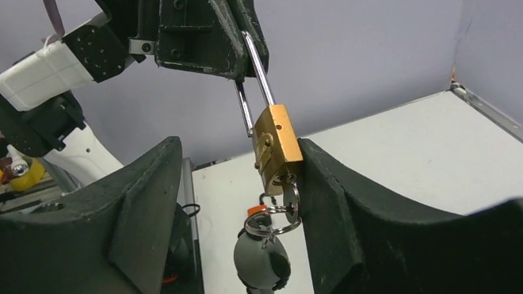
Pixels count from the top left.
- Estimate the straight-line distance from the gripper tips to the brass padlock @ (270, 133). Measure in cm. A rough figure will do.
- 2cm.
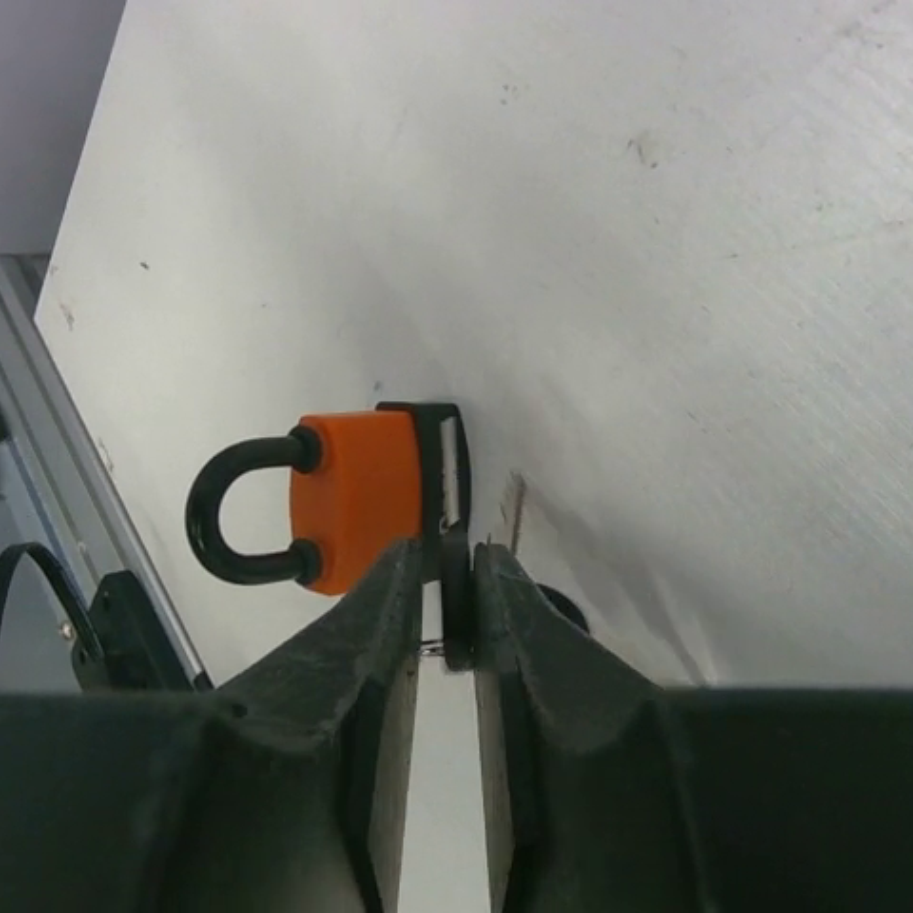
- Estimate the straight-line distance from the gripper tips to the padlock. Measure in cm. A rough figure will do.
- 5cm.
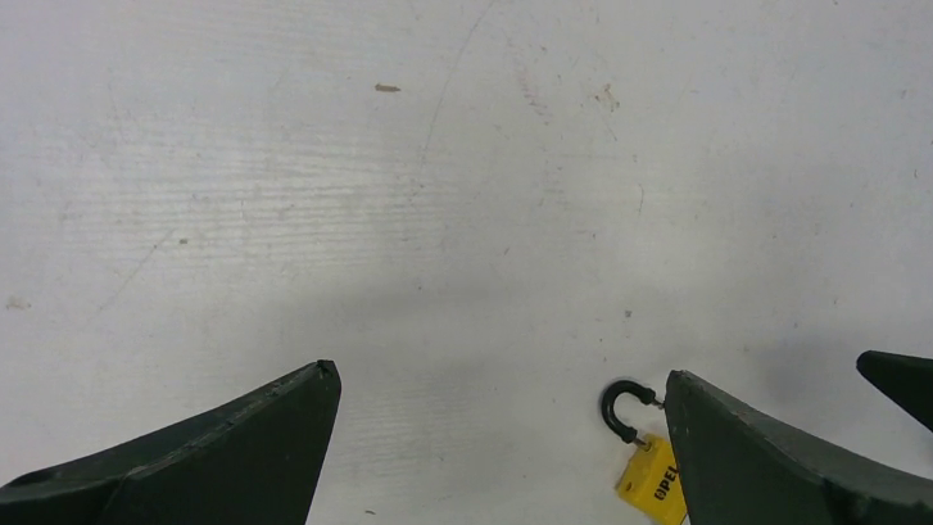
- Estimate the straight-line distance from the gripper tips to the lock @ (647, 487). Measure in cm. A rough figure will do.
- 22cm.
